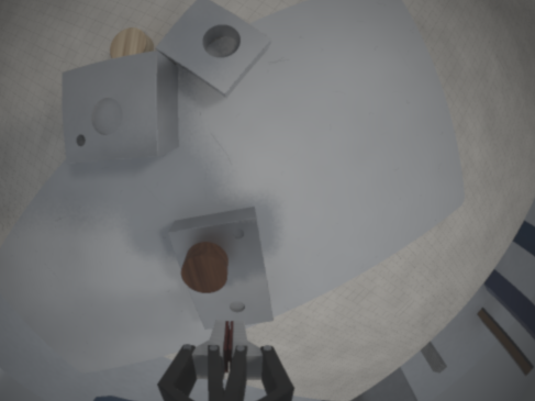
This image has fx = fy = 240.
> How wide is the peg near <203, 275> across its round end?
3.7cm.
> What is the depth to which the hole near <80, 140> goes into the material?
0.8cm.
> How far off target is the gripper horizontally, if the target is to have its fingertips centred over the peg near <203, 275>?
3.1cm.
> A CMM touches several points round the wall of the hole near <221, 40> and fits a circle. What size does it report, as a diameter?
2.6cm.
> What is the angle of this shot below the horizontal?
70°.
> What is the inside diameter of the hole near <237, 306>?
1.5cm.
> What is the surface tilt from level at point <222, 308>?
0°.
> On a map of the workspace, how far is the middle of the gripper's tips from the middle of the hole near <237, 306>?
3.2cm.
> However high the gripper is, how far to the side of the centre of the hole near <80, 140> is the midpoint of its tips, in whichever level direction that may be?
16.4cm.
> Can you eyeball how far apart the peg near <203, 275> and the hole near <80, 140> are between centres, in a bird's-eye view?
13.4cm.
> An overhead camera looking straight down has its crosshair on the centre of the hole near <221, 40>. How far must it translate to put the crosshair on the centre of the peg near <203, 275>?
17.1cm.
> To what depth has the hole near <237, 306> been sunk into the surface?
0.4cm.
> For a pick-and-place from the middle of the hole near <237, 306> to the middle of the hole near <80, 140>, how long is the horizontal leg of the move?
19.3cm.
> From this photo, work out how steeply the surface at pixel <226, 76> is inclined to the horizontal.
0°.
